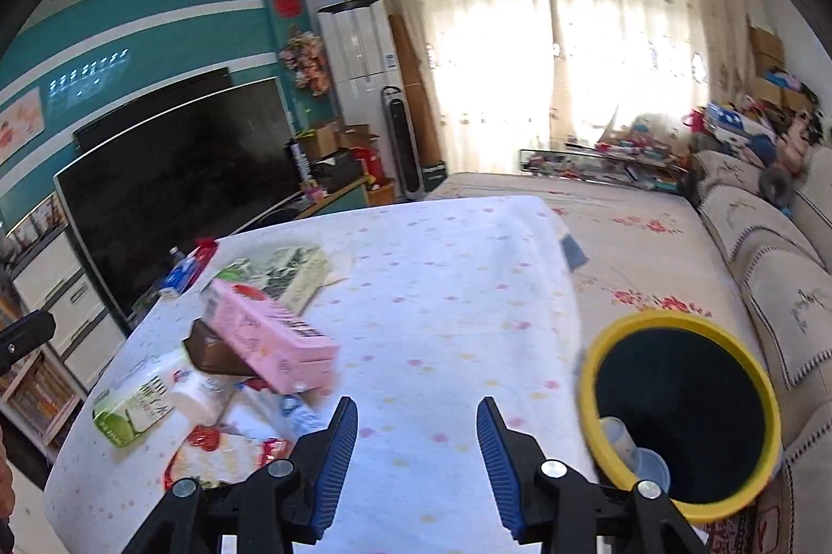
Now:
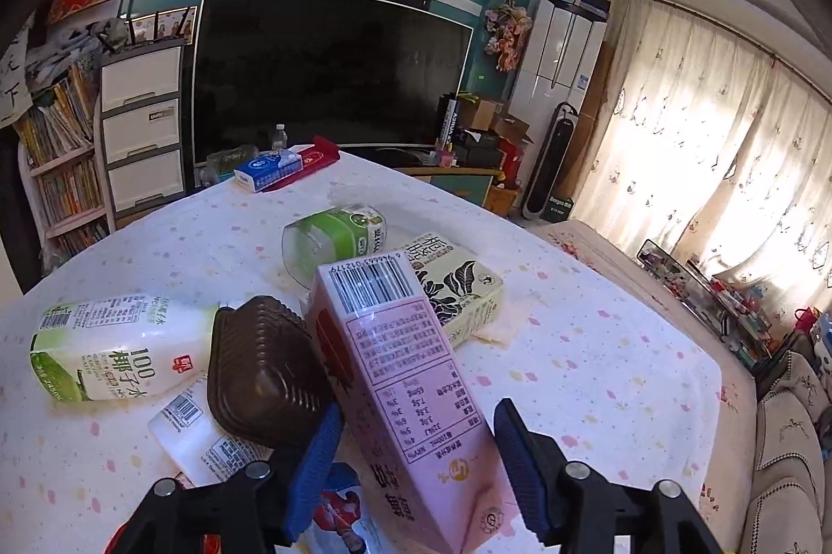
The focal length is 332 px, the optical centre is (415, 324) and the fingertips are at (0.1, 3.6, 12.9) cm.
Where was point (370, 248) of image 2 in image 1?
[249, 277]
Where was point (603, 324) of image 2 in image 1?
[413, 230]
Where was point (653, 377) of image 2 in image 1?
[465, 236]
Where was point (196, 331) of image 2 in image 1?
[177, 356]
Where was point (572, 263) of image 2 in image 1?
[381, 209]
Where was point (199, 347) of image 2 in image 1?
[182, 362]
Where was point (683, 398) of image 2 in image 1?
[500, 234]
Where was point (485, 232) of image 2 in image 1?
[320, 227]
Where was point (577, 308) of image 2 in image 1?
[391, 233]
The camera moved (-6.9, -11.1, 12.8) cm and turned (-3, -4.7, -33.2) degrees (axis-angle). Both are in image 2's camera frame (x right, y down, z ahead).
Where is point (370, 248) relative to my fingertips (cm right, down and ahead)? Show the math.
In image 1: (249, 277)
Lens distortion: too large to triangulate
Depth ≈ 24.4 cm
Right of the camera = (x - centre x) · depth / focal length = (370 - 415) · 24.4 / 332 = -3.3 cm
Down from the camera = (y - centre y) · depth / focal length = (248 - 324) · 24.4 / 332 = -5.6 cm
From the fingertips = (right, down, depth) - fingertips = (-3.3, -5.6, 24.4) - (0.1, 3.6, 12.9) = (-3.4, -9.2, 11.5) cm
Is that point where the fingertips would close? no
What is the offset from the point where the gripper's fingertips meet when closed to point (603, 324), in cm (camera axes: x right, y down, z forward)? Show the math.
In image 1: (413, 230)
Lens distortion: too large to triangulate
Depth ≈ 26.4 cm
Right of the camera ≈ 16.9 cm
Down from the camera ≈ 0.0 cm
From the fingertips = (right, down, depth) - fingertips = (16.9, 0.0, 26.4) - (0.1, 3.6, 12.9) = (16.8, -3.6, 13.5) cm
Is that point where the fingertips would close? no
